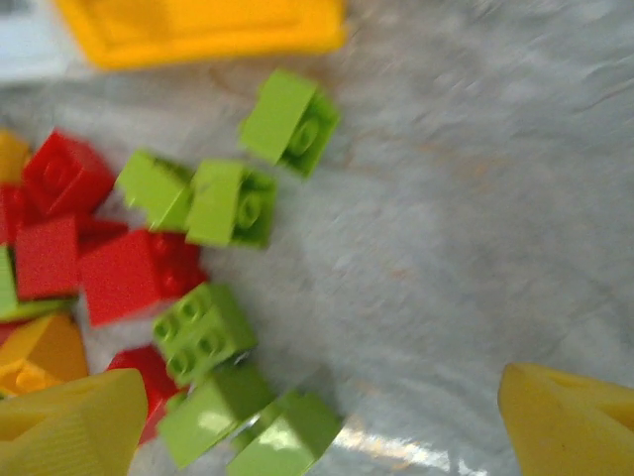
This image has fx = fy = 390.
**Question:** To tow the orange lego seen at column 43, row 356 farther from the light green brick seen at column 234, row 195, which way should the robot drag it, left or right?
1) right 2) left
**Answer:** 2)

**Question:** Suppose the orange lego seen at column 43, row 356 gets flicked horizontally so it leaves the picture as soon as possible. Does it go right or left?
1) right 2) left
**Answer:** 2)

